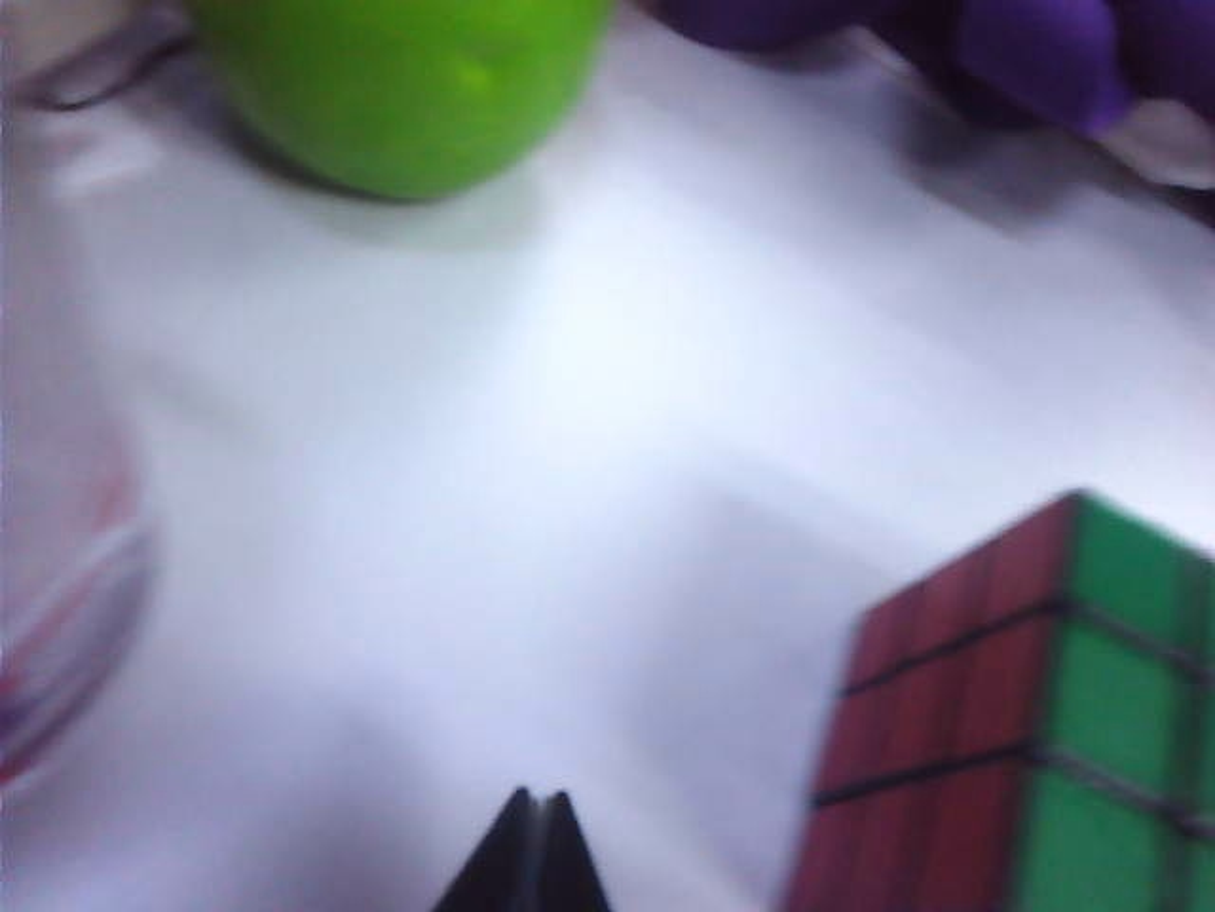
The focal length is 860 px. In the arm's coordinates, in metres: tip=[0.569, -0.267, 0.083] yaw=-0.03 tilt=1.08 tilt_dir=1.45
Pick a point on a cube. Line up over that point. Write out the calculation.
Cube: at (1018, 764)
Where the gripper would land: (508, 856)
Offset right in the image ≈ 0.049 m
Offset up in the image ≈ 0.004 m
Image right, in the arm's axes = (cos(yaw), sin(yaw)) = (cos(-0.03), sin(-0.03)) = (1.000, -0.030)
Image up, in the arm's axes = (-sin(yaw), cos(yaw)) = (0.030, 1.000)
Move = offset right × image right + offset up × image up = 0.049 × (1.000, -0.030) + 0.004 × (0.030, 1.000) = (0.049, 0.003) m
New position = tip + move = (0.569, -0.267) + (0.049, 0.003) = (0.618, -0.264) m
Distance to move = √(0.049² + 0.003²) = 0.049 m
Already lined up (within 0.02 m)? 0.049 ≥ 0.02, so no
